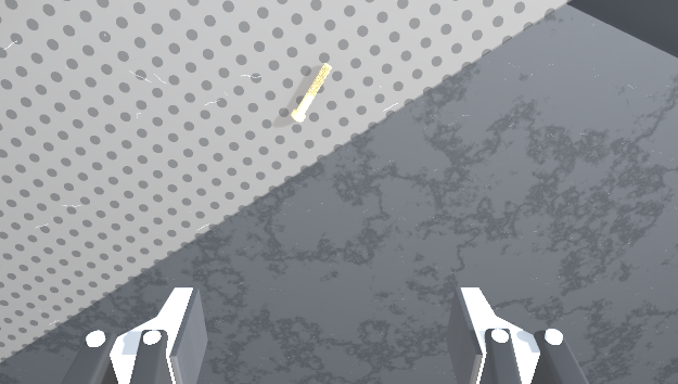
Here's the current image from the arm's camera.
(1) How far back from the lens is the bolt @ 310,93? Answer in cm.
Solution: 34
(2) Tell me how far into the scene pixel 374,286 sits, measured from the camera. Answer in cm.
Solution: 166
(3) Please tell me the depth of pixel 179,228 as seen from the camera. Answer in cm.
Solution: 40
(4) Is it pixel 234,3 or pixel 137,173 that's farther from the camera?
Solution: pixel 137,173
